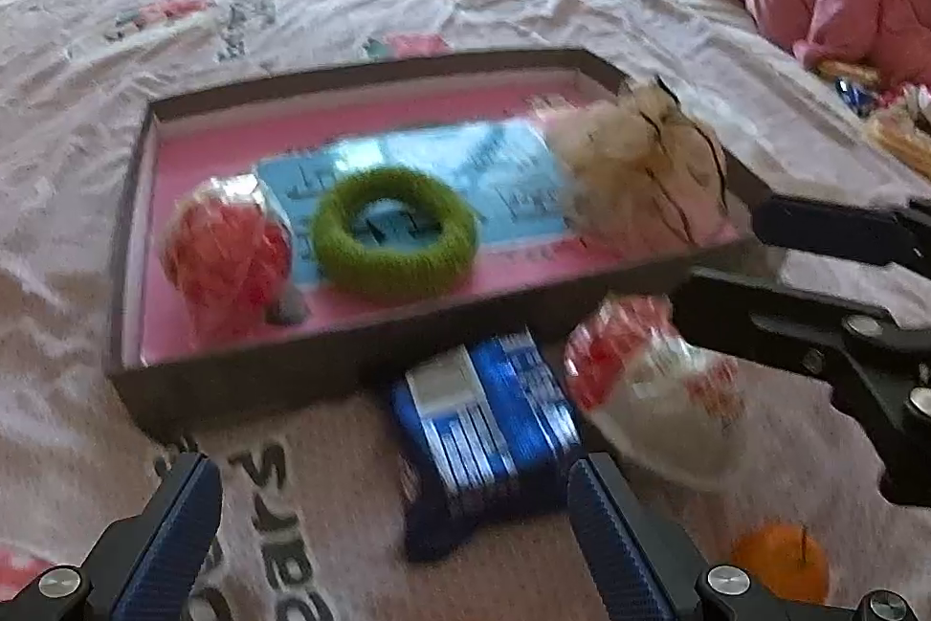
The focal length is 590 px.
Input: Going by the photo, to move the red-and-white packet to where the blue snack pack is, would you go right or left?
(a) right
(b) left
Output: a
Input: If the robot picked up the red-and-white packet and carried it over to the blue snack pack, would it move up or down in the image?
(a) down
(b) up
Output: a
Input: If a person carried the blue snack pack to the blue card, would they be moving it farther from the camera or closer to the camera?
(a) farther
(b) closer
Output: a
